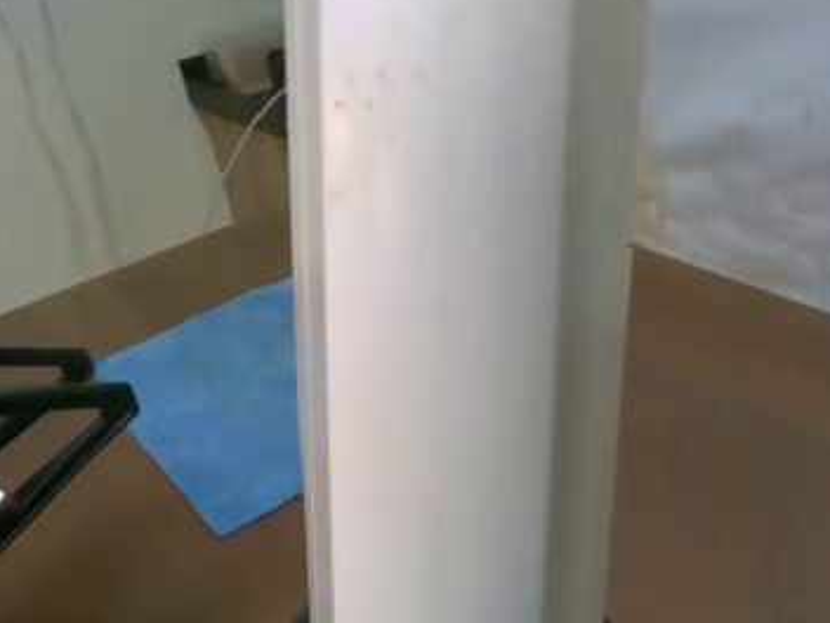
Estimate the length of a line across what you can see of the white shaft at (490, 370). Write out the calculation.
Physical size ~ 2.6 cm
Edges: (300, 370), (623, 370)
Size in the image = 623 - 300 = 323 px
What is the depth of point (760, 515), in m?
0.465
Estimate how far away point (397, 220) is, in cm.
5.3
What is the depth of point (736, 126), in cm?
63.4
